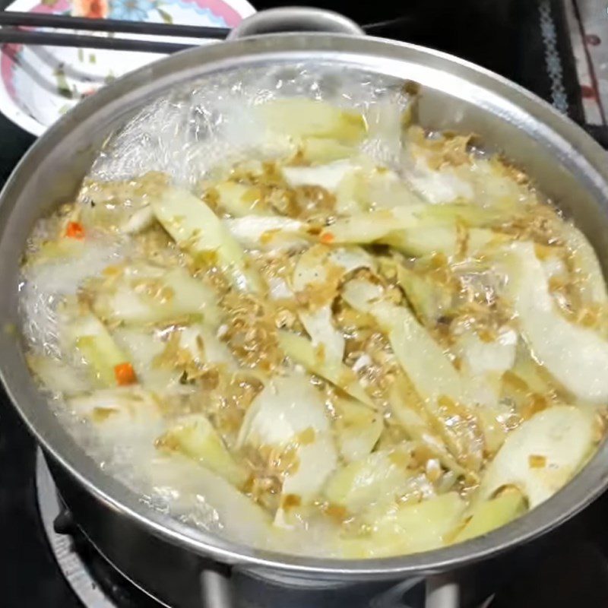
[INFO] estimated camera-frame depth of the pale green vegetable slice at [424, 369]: 65 centimeters
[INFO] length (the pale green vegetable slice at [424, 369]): 10 centimeters
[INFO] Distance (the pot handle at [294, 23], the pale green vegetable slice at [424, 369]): 23 centimeters
